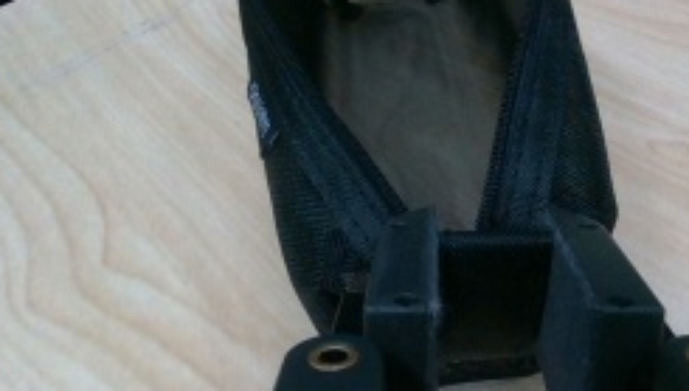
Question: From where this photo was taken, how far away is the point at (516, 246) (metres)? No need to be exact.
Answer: 0.09 m

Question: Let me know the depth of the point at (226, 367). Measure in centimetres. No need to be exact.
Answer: 18 cm

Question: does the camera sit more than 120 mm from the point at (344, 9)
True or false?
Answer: True

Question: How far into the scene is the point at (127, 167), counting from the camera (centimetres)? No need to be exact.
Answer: 24 cm

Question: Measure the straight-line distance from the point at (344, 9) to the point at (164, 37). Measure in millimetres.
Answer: 89 mm

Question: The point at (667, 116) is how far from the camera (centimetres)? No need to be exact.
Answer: 21 cm

